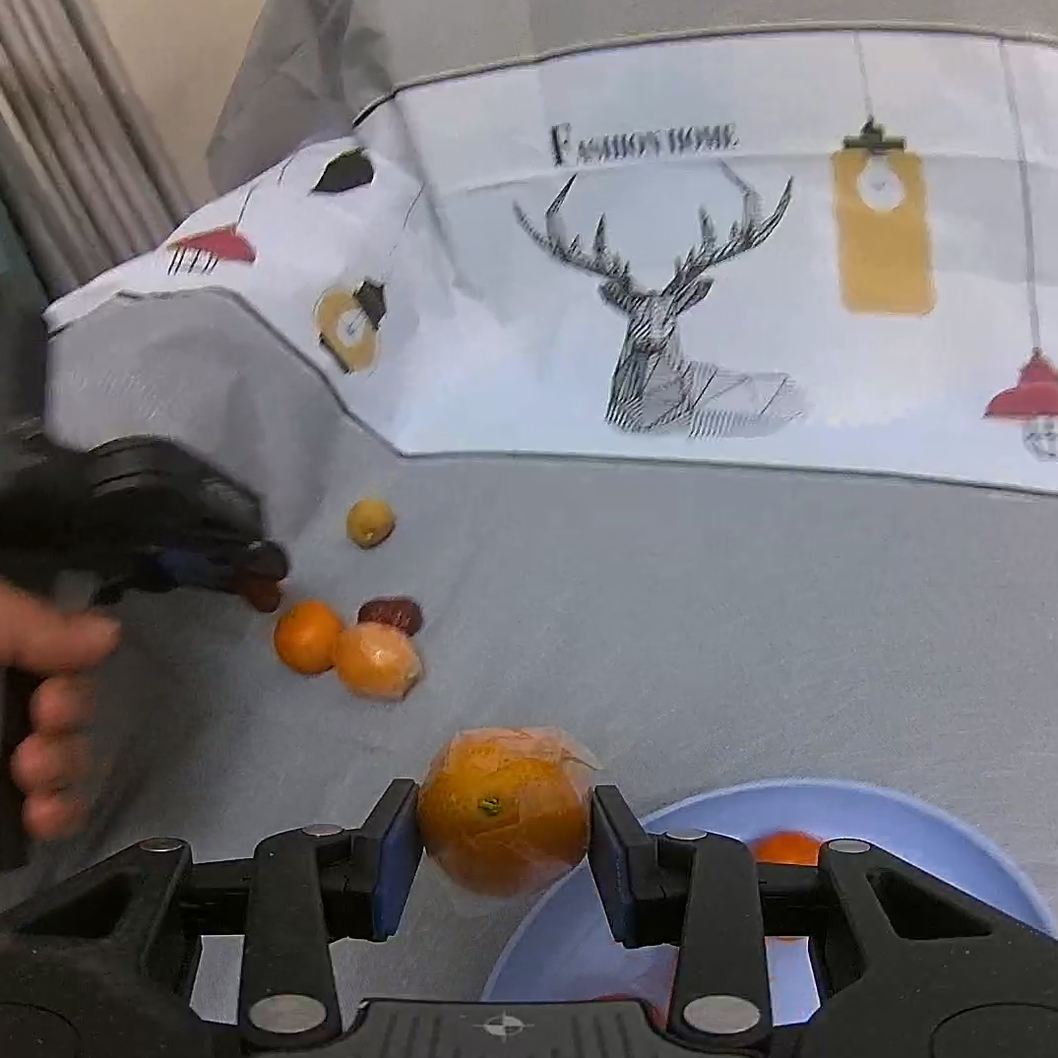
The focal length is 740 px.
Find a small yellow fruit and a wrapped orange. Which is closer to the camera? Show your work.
Small yellow fruit: at (371, 521), depth: about 42.0 cm
Wrapped orange: at (504, 816), depth: about 13.0 cm
Compare the depths: 13.0 < 42.0
Closer to the camera: wrapped orange
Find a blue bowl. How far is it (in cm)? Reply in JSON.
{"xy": [996, 854], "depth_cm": 19.8}
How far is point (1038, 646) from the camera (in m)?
0.265
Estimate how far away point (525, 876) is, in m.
0.133
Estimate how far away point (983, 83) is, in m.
0.288
